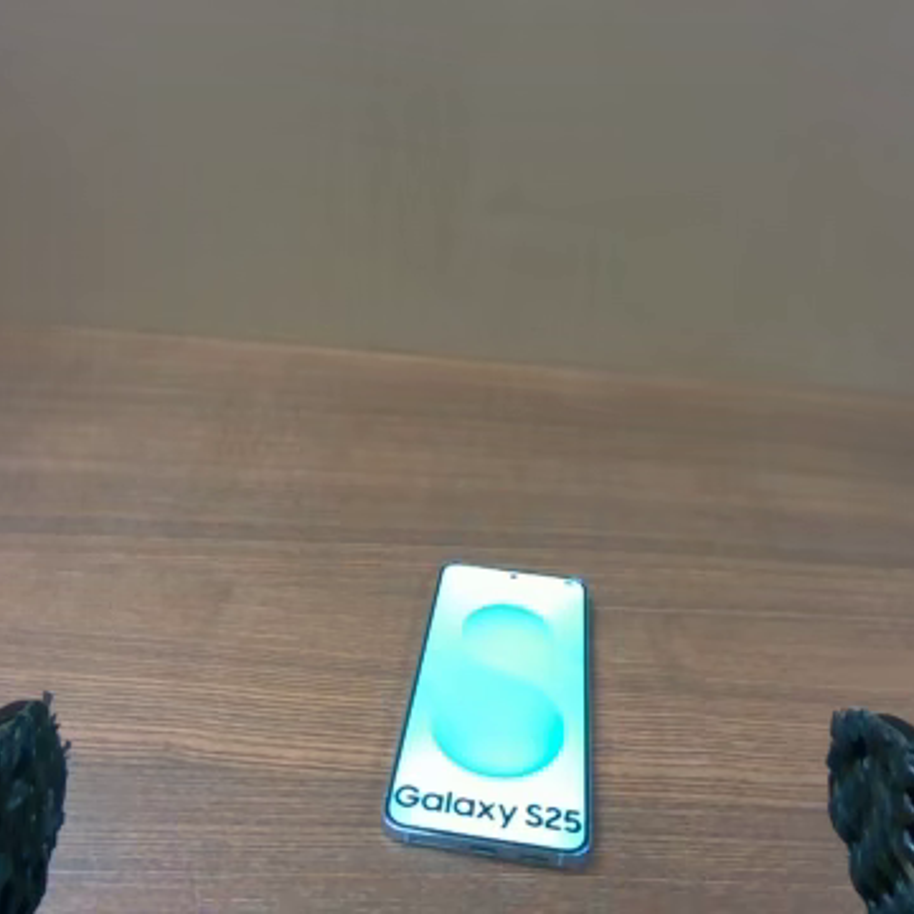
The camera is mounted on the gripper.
Width-wise, the phone comes in at 0.067 metres.
Seen from the camera, the phone lies at a depth of 0.281 metres.
